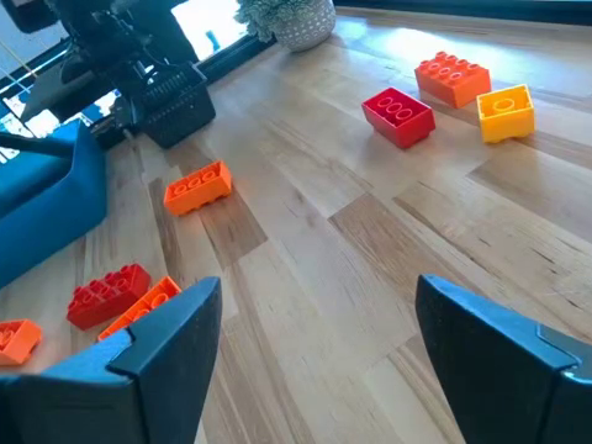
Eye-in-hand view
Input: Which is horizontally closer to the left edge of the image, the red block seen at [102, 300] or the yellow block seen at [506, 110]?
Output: The red block.
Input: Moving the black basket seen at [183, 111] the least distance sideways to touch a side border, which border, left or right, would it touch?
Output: Left.
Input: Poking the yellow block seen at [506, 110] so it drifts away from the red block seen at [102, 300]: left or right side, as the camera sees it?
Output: Left.
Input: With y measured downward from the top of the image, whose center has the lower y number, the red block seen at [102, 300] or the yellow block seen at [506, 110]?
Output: The yellow block.
